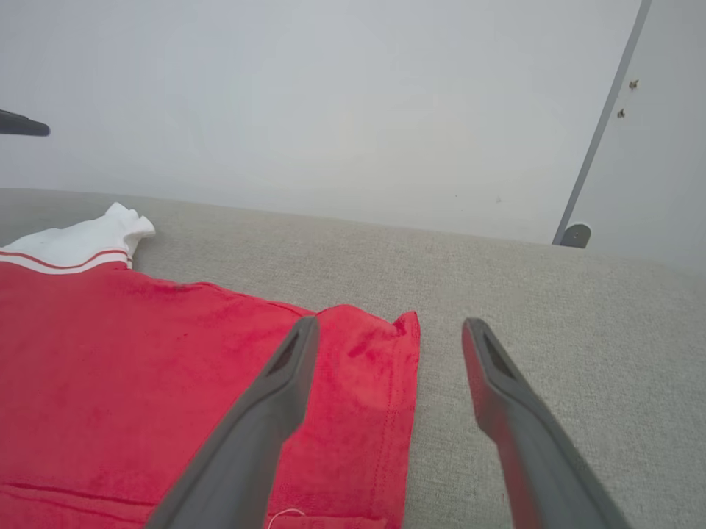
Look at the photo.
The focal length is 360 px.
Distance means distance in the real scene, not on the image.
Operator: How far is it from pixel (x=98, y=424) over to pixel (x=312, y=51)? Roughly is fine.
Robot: 469 mm
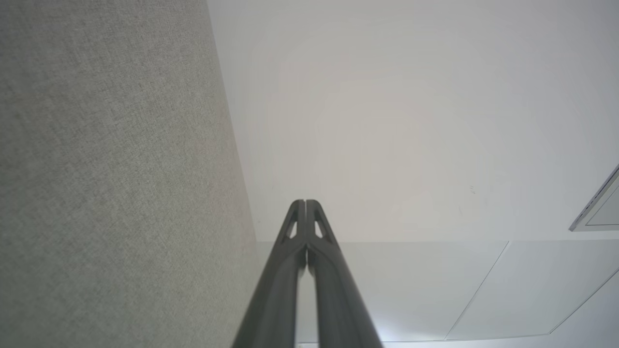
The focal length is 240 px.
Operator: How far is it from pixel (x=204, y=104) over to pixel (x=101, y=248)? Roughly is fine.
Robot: 198 mm
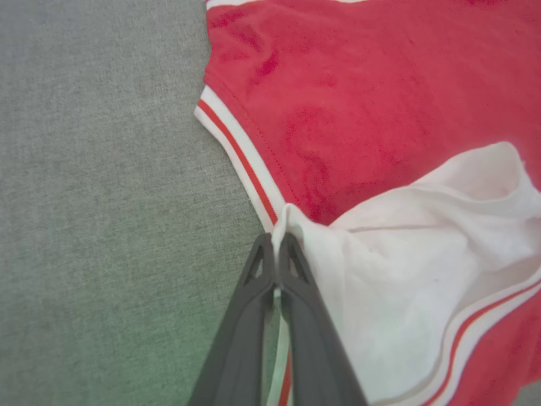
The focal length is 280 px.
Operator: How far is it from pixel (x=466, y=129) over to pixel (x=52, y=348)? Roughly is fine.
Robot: 243 mm
